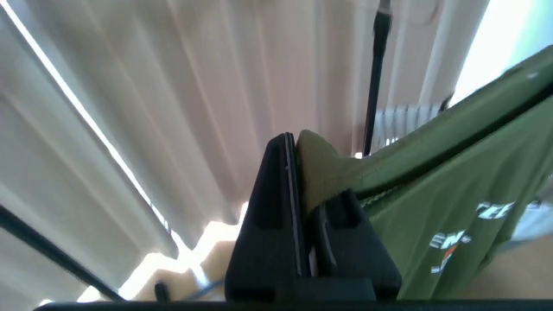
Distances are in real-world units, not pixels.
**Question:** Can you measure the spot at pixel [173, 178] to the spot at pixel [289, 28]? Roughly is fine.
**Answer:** About 57 cm

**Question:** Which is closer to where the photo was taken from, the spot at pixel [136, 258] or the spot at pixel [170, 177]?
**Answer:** The spot at pixel [170, 177]

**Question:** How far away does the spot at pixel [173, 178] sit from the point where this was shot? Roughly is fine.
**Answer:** About 90 cm

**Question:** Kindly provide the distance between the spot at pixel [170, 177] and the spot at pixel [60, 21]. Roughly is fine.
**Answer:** About 49 cm

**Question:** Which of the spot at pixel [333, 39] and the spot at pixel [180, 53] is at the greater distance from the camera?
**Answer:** The spot at pixel [333, 39]

